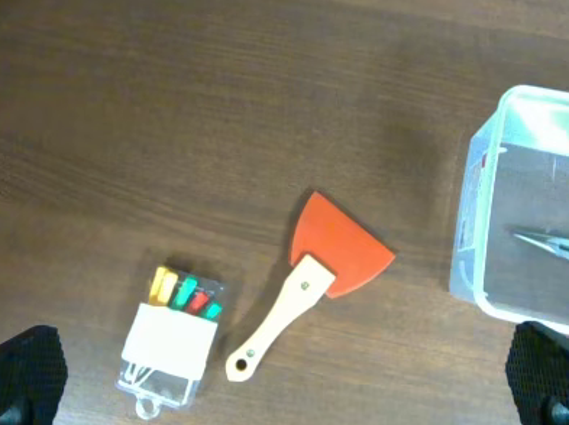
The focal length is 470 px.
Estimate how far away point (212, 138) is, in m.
0.474
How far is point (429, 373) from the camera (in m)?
0.421
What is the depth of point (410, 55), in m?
0.491
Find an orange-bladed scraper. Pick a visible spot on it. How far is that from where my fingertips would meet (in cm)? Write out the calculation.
Where the fingertips would meet: pixel (284, 349), depth ≈ 9.5 cm
Orange-bladed scraper: pixel (340, 256), depth ≈ 43.7 cm
Forward = object depth - fingertip depth = 43.7 - 9.5 = 34.2 cm
Right of the fingertips ≈ 4.9 cm
Down from the fingertips ≈ 3.5 cm
Straight-line distance = √(forward² + right² + down²) = √(34.2² + 4.9² + 3.5²) = 34.7 cm
